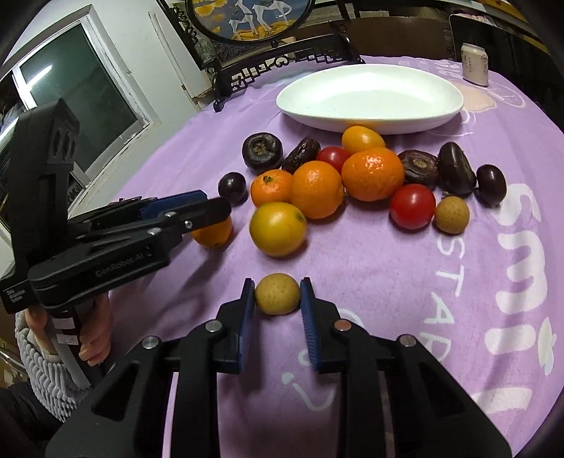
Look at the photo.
In this image, the depth of the surface at <429, 315> is roughly 9.2 centimeters.
Weighing the surface at <124, 166> against the small tan fruit at <277, 293> for camera distance, the nearer is the small tan fruit at <277, 293>.
Looking at the surface at <275, 62> and the surface at <307, 223>, the one further back is the surface at <275, 62>.
Along the camera's viewing axis, the surface at <299, 316> is 12.0 centimeters out.
